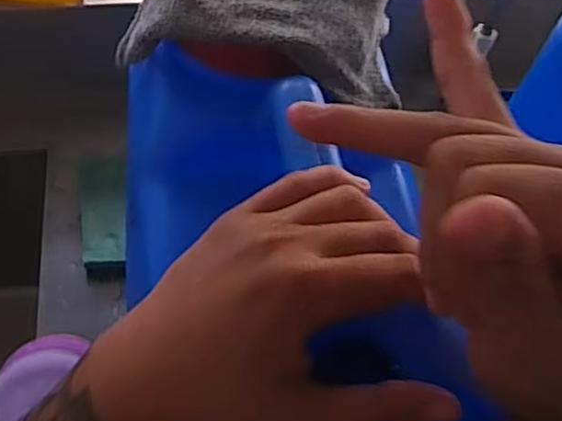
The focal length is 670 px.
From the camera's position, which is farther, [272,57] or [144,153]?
[144,153]

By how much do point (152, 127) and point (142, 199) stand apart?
0.04 metres

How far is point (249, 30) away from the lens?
349 mm

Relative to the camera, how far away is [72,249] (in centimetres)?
72.6

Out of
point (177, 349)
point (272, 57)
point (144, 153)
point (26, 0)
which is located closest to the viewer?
point (177, 349)

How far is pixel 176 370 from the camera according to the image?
26.2 centimetres

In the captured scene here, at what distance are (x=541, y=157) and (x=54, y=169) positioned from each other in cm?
67.5

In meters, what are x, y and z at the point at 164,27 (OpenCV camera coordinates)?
(-0.066, -0.102, 0.363)

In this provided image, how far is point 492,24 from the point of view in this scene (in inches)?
31.29

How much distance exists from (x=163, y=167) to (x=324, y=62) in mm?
110

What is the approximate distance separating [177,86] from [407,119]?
0.697 ft

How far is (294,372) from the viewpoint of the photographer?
0.858 feet

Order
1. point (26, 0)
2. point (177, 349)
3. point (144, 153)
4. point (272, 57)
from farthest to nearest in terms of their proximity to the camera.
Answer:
point (26, 0)
point (144, 153)
point (272, 57)
point (177, 349)

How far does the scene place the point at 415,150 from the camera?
7.87 inches

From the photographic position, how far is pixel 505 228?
0.16 metres

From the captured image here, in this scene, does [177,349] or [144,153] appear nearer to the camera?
[177,349]

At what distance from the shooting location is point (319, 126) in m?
0.20

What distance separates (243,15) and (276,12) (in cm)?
1.8

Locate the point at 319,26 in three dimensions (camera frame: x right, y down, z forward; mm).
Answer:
(19, -99, 359)

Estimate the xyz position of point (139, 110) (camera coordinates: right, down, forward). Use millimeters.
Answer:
(-89, -62, 409)

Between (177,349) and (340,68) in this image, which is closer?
(177,349)

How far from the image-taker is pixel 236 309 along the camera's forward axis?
10.17 inches

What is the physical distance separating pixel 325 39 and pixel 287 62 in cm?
2.3
